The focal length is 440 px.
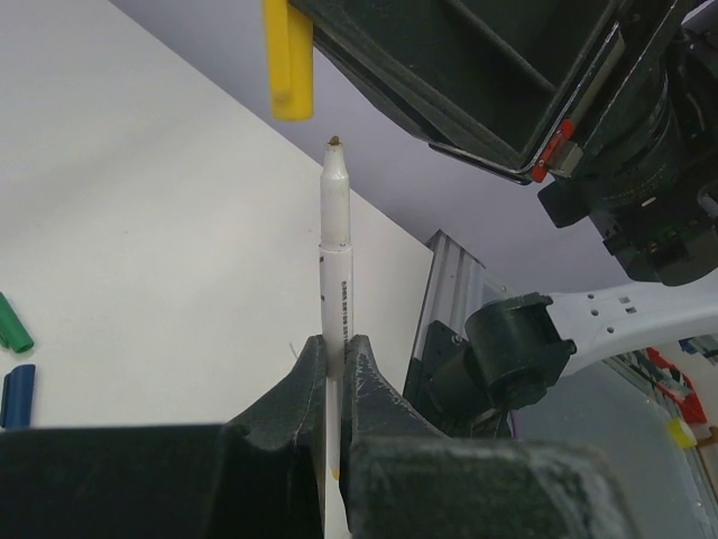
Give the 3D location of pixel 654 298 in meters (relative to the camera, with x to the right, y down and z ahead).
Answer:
(0.254, 0.022, 0.379)

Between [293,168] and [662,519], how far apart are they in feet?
2.250

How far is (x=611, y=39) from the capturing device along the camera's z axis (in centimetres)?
12.6

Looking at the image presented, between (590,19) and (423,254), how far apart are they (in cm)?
51.3

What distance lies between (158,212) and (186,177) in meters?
0.063

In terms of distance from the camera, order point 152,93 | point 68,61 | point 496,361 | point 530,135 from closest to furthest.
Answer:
point 530,135 → point 496,361 → point 68,61 → point 152,93

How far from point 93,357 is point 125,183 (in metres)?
0.176

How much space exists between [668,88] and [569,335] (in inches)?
9.07

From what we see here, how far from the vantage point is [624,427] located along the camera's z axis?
67.5 centimetres

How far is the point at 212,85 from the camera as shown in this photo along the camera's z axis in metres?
0.571

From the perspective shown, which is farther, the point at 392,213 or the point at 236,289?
the point at 392,213

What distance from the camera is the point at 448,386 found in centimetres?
43.0

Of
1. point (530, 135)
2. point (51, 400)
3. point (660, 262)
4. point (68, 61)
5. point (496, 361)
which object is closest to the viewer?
point (530, 135)

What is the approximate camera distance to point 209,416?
1.048 feet

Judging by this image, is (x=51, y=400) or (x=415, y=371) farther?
(x=415, y=371)

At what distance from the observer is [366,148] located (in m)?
0.630

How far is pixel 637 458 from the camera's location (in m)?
0.641

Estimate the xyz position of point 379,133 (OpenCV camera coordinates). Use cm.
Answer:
(2.1, -19.7, 61.3)

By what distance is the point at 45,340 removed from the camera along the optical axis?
0.935ft

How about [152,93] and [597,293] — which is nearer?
[597,293]

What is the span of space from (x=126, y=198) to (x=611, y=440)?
0.695 metres

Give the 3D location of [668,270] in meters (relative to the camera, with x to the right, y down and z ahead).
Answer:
(0.165, -0.002, 0.234)

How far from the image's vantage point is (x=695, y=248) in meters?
0.225
